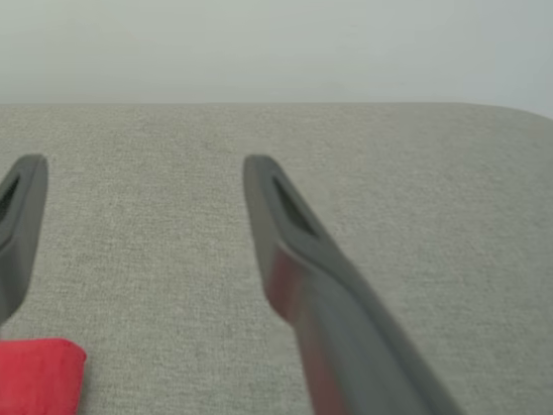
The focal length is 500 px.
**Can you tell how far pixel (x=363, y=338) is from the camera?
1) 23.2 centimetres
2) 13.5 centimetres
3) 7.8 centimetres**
3) 7.8 centimetres

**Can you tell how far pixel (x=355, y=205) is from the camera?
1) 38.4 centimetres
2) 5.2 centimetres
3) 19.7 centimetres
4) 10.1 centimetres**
1) 38.4 centimetres

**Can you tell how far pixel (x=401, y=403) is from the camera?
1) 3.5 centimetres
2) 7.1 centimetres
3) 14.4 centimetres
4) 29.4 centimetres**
2) 7.1 centimetres

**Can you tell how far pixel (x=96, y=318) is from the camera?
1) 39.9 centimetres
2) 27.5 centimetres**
2) 27.5 centimetres

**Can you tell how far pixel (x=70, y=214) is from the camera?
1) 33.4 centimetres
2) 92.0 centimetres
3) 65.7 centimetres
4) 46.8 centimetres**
1) 33.4 centimetres

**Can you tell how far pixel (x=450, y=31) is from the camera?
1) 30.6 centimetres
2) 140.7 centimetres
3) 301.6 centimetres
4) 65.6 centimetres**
4) 65.6 centimetres

